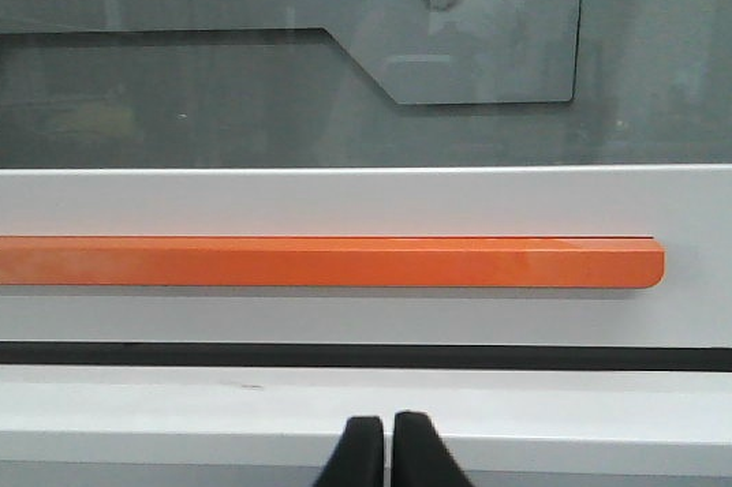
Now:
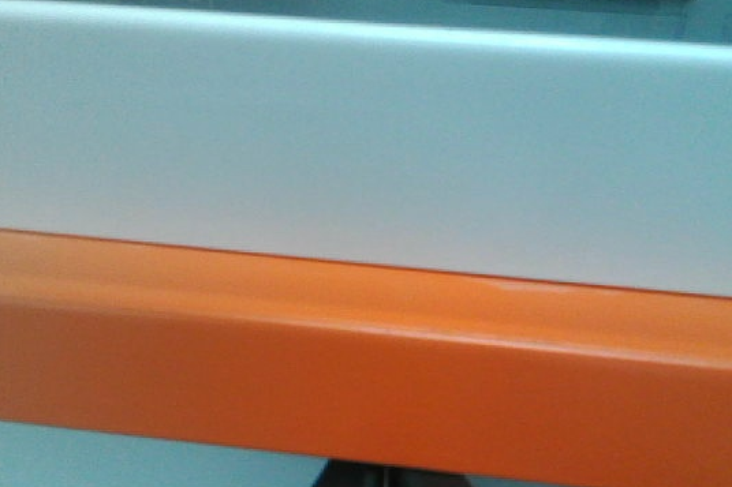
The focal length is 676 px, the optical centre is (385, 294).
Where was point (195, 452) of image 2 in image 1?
[261, 325]
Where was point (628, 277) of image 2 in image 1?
[412, 231]
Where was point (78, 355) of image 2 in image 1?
[229, 272]
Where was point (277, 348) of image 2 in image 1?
[299, 259]
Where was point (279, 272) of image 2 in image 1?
[295, 240]
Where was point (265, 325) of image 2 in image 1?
[294, 253]
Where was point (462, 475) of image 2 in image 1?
on the gripper
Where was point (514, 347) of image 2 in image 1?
[372, 250]
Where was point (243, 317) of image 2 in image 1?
[286, 252]
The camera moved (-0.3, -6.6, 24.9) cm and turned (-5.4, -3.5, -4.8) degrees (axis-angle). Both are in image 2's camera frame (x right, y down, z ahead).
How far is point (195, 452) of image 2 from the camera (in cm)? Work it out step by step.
Same point in image 1: (261, 325)
Lens distortion: small
Corrected for the turn = (261, 325) rotated by (5.4, 3.5, 4.8) degrees = (304, 253)
Parallax in y = 253 − 452 = -199 px
Pixels from centre = 253 − 294 = -41 px
Depth = (focal length × move down − pixels from centre × move ahead) / parallax = (676 × (-6.6) − (-41) × 24.9) / (-199) = (-4461.6 − (-1020.9)) / (-199) = -3440.7 / (-199) = 17.3 cm
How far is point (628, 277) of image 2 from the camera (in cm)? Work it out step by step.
Same point in image 1: (412, 231)
Lens distortion: small
Corrected for the turn = (412, 231) rotated by (5.4, 3.5, 4.8) degrees = (462, 170)
Parallax in x = 462 − 628 = -166 px
Pixels from centre = 462 − 385 = 77 px
Depth = (focal length × move right − pixels from centre × move ahead) / parallax = (676 × (-0.3) − 77 × 24.9) / (-166) = (-202.8 − 1917.3) / (-166) = -2120.1 / (-166) = 12.8 cm
